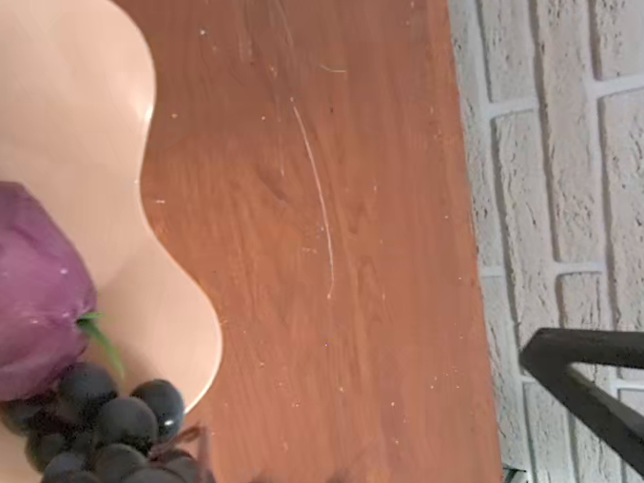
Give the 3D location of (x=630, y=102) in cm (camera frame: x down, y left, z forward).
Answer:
(-10.8, -26.4, 59.7)

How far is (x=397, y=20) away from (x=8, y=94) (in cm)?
35.6

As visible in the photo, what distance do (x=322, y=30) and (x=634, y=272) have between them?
0.389 meters

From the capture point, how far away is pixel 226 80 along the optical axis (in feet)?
1.141

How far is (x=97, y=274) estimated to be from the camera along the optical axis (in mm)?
226

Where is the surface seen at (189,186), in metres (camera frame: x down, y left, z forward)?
(-0.023, 0.066, 0.318)

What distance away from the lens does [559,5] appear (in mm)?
609

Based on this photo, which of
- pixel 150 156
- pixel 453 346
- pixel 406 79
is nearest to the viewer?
pixel 150 156

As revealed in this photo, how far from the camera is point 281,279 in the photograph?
14.80 inches

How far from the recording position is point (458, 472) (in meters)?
0.571

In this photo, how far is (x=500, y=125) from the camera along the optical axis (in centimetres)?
65.8

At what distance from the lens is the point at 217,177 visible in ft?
1.100

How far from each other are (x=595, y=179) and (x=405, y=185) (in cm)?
21.8

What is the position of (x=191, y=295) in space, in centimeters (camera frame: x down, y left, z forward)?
(1.9, 4.8, 22.9)

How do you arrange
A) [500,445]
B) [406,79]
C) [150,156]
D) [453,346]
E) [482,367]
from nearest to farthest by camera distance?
[150,156] < [406,79] < [453,346] < [482,367] < [500,445]

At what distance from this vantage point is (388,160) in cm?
49.5

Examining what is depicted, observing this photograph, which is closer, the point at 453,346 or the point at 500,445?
the point at 453,346

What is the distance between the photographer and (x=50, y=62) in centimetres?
22.2

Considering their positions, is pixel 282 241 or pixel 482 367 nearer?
pixel 282 241

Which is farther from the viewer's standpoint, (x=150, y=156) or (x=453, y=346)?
(x=453, y=346)

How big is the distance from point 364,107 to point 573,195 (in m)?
0.275

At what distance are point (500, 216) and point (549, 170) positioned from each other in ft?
0.206

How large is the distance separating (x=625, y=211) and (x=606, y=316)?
0.331 feet
